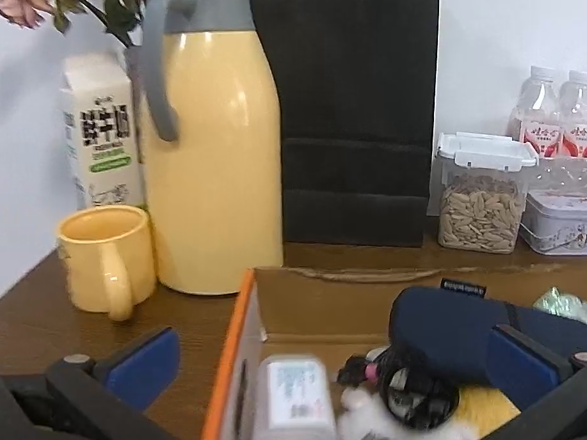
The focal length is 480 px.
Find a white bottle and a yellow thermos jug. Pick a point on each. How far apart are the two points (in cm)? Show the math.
White bottle: pixel (533, 123), depth: about 59.3 cm
Yellow thermos jug: pixel (209, 103), depth: about 40.1 cm
Gap in the image plane: about 37.6 cm
Depth gap = 59.3 - 40.1 = 19.2 cm
Straight-line distance = sqrt(gap in the image plane^2 + depth gap^2) = sqrt(37.6^2 + 19.2^2) = 42.2 cm
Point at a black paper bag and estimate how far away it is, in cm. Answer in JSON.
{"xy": [348, 39], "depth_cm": 51.2}
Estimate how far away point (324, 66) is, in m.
0.526
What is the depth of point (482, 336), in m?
0.255
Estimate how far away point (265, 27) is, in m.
0.519
